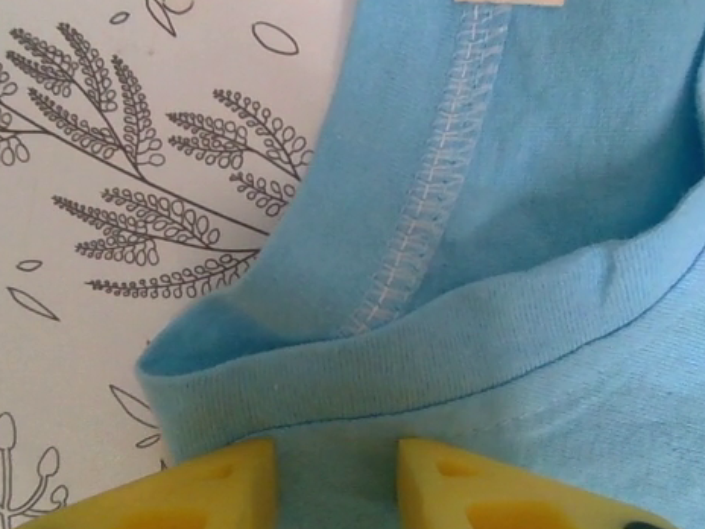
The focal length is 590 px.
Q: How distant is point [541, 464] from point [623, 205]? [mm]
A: 44 millimeters
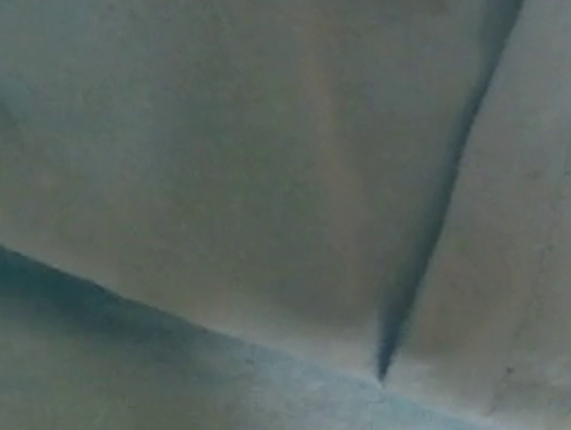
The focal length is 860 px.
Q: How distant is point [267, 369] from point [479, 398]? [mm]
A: 31 millimeters
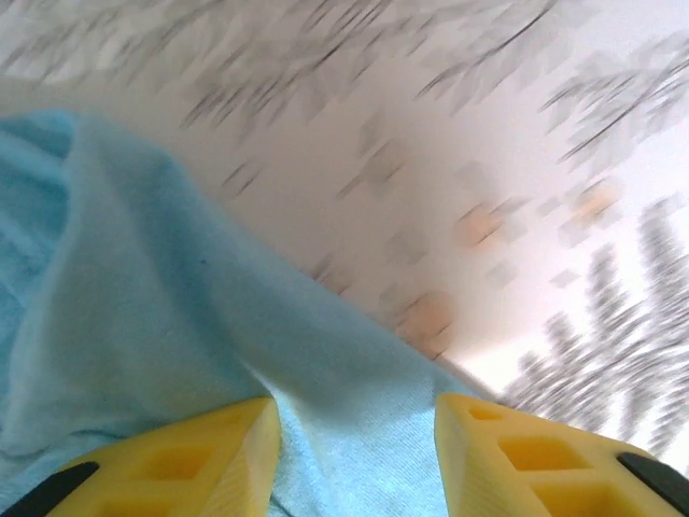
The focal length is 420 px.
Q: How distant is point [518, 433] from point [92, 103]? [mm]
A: 94 millimeters
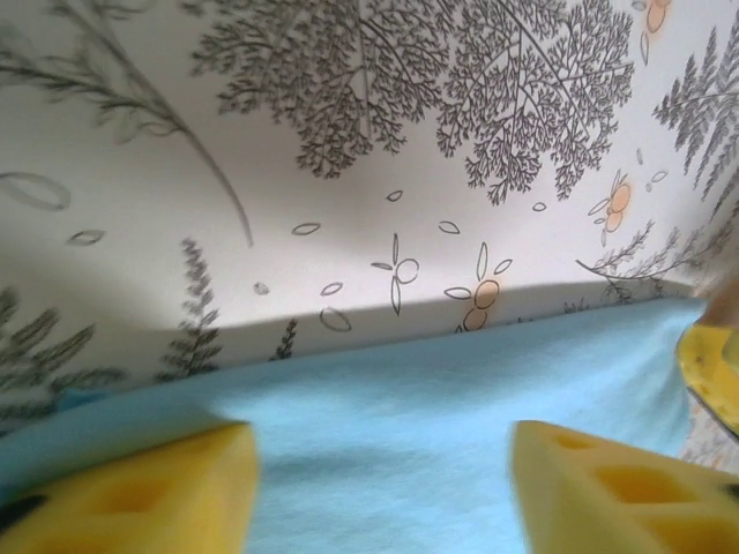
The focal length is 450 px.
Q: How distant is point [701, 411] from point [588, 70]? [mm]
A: 279 millimeters
